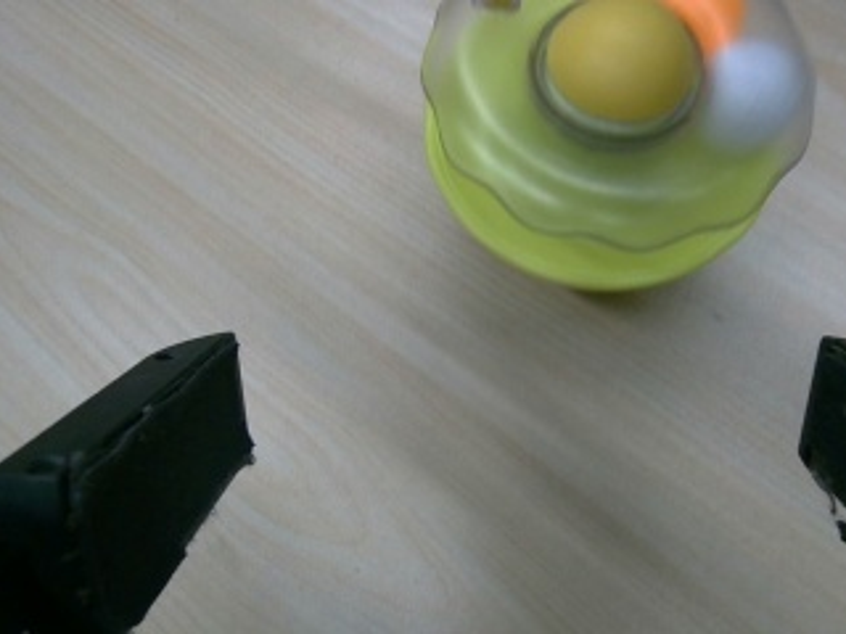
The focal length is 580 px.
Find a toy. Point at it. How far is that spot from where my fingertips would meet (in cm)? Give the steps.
Where the fingertips would meet: at (517, 350), depth ≈ 11.2 cm
Toy: at (619, 112), depth ≈ 11.5 cm
Ahead = object depth - fingertip depth = 11.5 - 11.2 = 0.3 cm
Right of the fingertips ≈ 2.1 cm
Down from the fingertips ≈ -4.8 cm
Total distance = √(ahead² + right² + down²) = √(0.3² + 2.1² + (-4.8)²) = 5.2 cm
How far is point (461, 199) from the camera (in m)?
0.13
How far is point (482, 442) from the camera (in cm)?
16.3
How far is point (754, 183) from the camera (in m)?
0.12
